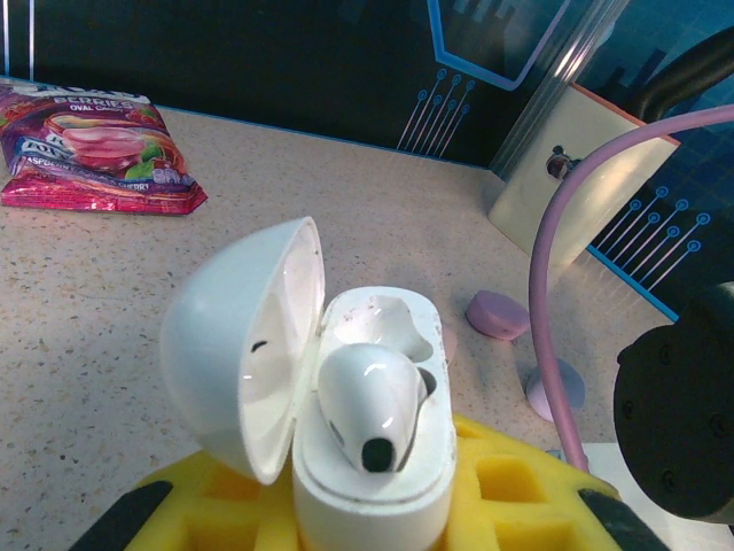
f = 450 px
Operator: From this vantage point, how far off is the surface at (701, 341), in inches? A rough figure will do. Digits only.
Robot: 5
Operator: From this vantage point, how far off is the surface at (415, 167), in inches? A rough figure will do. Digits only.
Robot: 27
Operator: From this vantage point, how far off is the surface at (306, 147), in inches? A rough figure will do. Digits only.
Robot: 22
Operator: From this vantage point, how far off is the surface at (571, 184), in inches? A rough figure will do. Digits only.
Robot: 8
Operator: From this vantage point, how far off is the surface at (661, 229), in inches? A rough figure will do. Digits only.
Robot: 28
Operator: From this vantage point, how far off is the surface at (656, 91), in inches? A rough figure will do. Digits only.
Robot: 21
